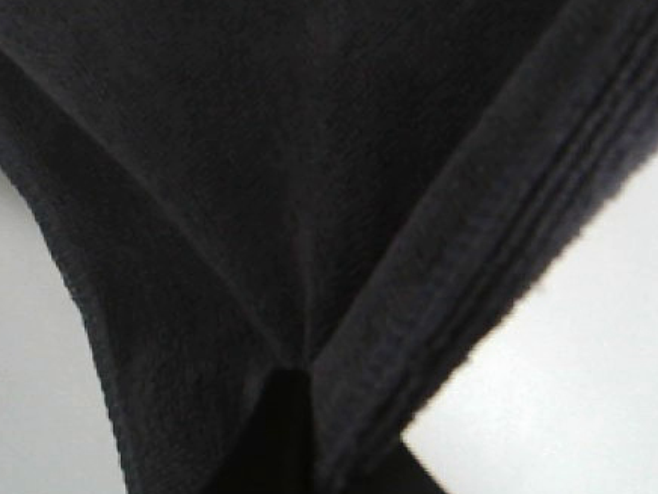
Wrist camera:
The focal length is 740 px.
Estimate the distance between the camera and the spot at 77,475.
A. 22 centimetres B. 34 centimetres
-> A.
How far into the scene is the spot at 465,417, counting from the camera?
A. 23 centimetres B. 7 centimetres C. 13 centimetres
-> A.
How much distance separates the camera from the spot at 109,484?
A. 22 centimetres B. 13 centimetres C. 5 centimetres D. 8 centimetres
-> A.
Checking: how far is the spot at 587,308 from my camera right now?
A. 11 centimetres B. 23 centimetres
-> B.
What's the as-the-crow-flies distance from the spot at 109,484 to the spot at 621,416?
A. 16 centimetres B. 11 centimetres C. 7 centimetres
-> A.
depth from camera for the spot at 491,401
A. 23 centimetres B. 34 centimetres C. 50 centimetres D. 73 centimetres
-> A.
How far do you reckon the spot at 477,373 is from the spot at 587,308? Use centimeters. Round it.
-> 4 centimetres
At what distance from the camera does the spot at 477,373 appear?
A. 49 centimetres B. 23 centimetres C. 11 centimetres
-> B.
